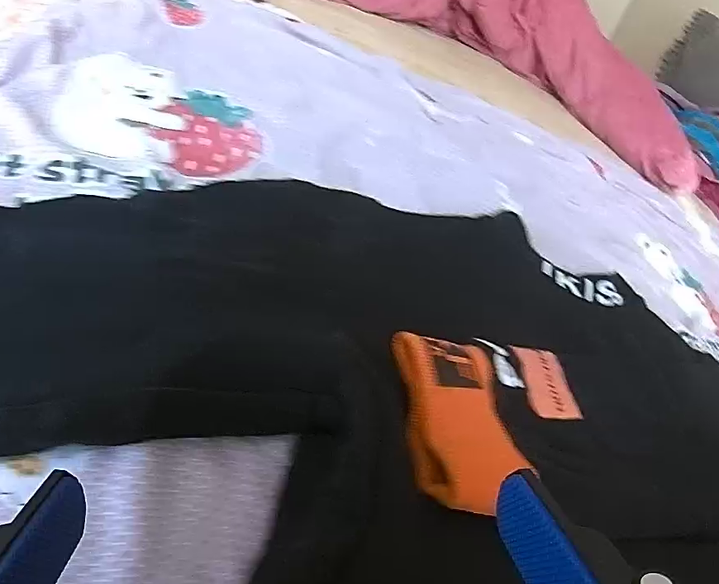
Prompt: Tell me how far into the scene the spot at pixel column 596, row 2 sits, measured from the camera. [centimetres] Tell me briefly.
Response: Estimated at 233.5cm.

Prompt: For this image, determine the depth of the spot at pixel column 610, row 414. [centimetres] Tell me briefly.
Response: Roughly 28.1cm.

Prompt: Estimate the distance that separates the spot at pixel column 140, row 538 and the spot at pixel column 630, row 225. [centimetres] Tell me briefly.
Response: Around 61.4cm, point to point.

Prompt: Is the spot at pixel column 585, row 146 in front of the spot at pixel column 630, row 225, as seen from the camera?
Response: No.

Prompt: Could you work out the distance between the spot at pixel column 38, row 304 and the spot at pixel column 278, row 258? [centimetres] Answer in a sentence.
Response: I get 11.3cm.

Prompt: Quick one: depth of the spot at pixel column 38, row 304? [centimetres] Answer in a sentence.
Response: It's roughly 17.2cm from the lens.

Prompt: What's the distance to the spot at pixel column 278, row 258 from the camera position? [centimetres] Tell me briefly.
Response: Close to 24.1cm.

